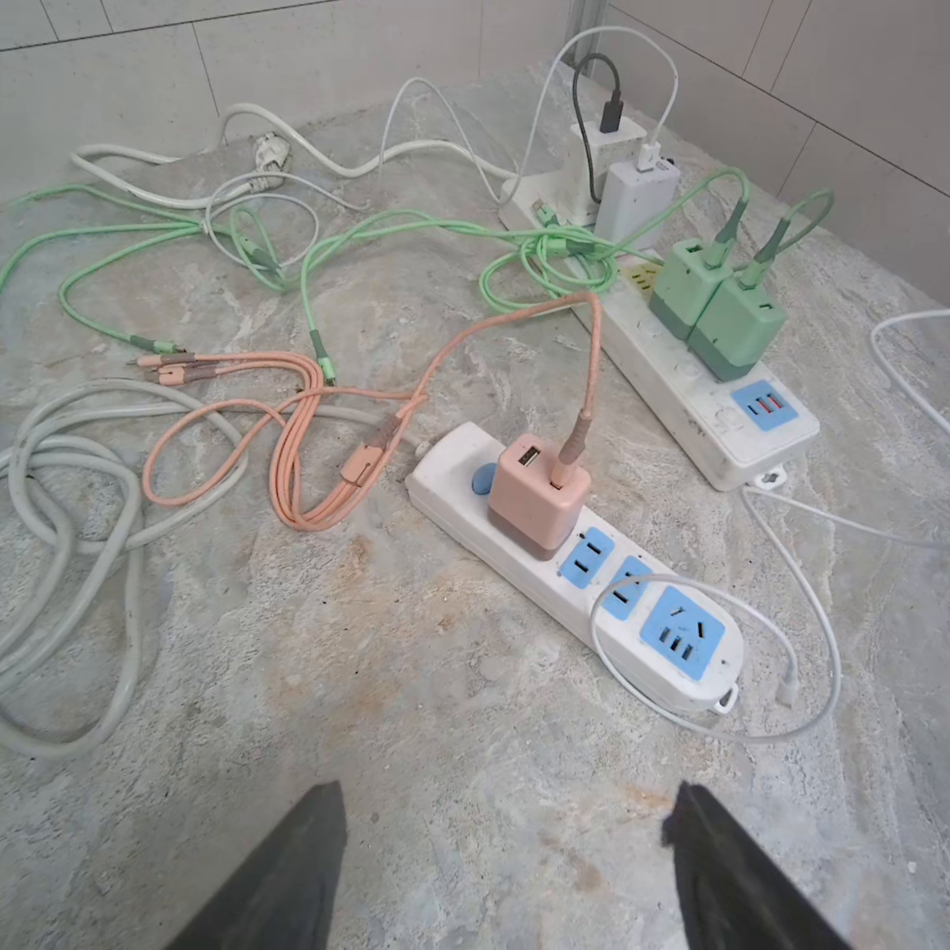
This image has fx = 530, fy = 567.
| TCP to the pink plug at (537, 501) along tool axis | 0.16 metres. |
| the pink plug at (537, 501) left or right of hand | Right. |
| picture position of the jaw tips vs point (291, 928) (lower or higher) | Higher. |
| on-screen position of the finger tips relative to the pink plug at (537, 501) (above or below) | Below. |
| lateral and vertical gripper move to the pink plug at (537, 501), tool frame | 0.01 metres to the right / 0.03 metres down. |
